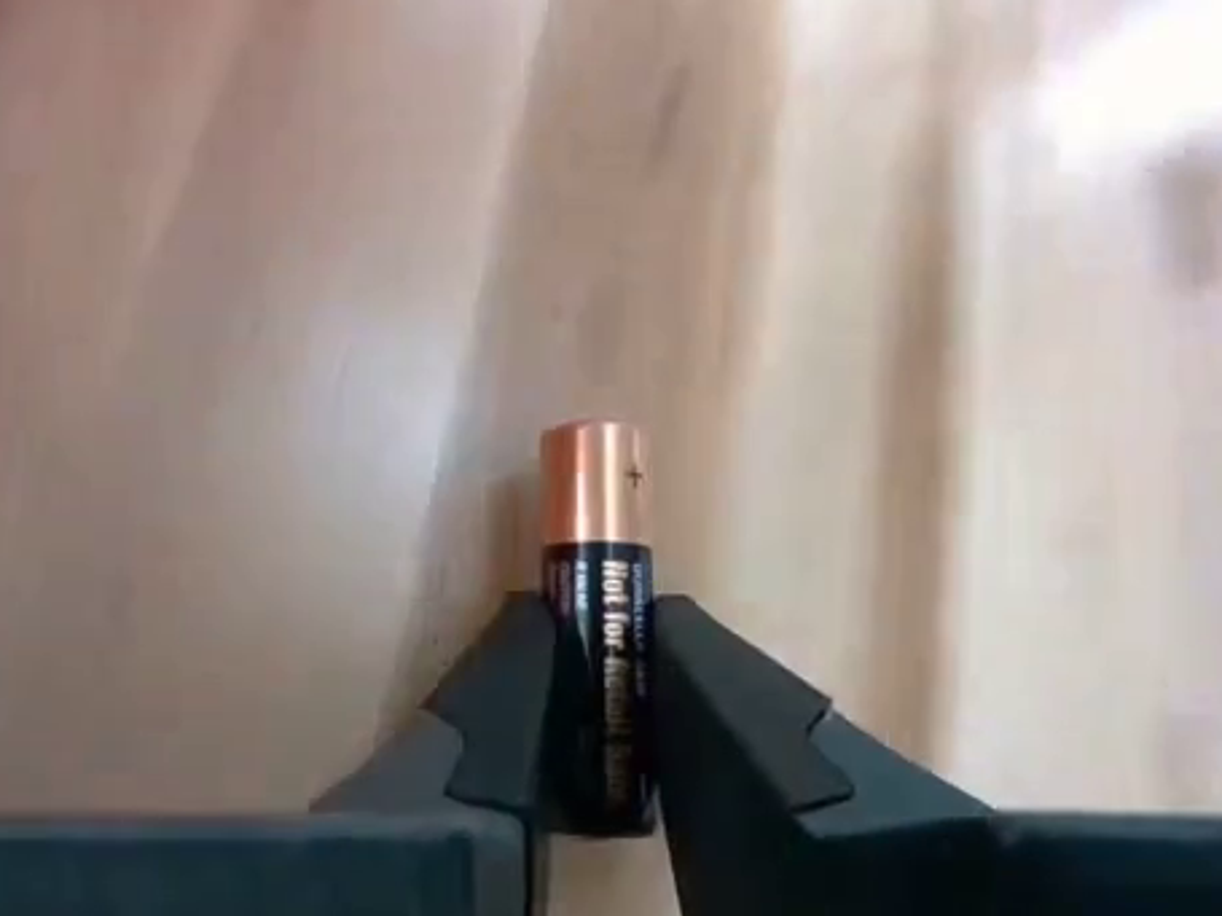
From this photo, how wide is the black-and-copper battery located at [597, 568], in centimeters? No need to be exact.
1 centimeter
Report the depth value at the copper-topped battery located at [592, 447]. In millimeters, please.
99 millimeters
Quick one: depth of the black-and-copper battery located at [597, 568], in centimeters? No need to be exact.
10 centimeters
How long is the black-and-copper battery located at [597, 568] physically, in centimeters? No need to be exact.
4 centimeters
